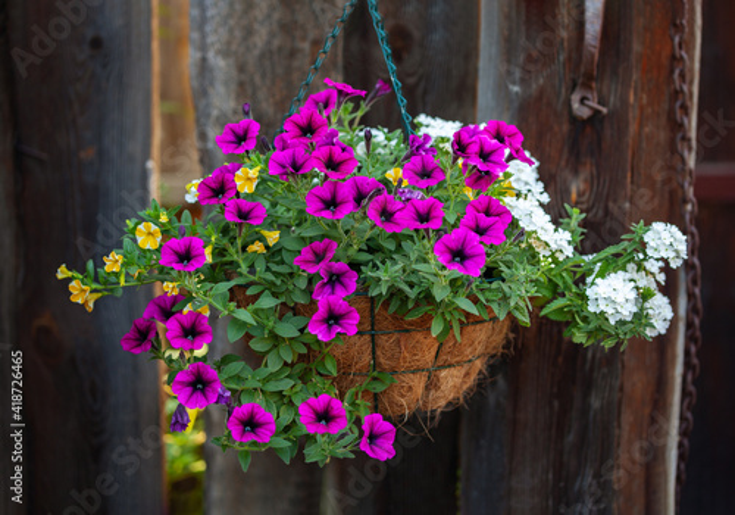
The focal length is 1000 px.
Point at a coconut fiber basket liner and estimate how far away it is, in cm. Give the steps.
Location: (410, 358)
Endpoints: (237, 302), (484, 367)
Span in the image = sqrt((484 - 237)^2 + (367 - 302)^2) = 255 px
Actual span ≈ 30.3 cm
Distance from the camera = focal length * actual span / span in the image = 1000 * 30.3 / 255 = 118.8 cm
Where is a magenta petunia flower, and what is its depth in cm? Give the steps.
Location: (460, 252)
Endpoints: (438, 240), (484, 265)
Span in the image = sqrt((484 - 438)^2 + (265 - 240)^2) = 52 px
Actual span ≈ 5.6 cm
Distance from the camera = focal length * actual span / span in the image = 1000 * 5.6 / 52 = 107.7 cm
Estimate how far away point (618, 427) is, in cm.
146.7
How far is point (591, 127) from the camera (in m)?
1.435
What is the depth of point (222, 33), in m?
1.546
